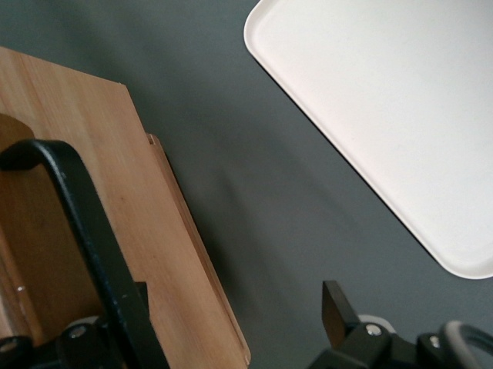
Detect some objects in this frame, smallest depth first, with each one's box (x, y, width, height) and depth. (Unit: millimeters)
1. wooden box: [0, 48, 250, 321], 122 mm
2. white tray: [244, 0, 249, 279], 312 mm

